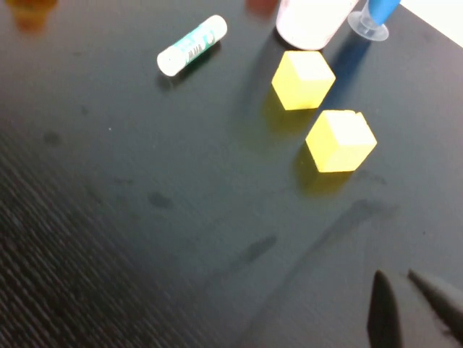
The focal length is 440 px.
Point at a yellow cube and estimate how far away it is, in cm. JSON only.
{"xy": [340, 141], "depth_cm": 33.2}
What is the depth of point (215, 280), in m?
0.270
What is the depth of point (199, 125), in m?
0.347
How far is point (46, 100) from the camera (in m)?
0.318
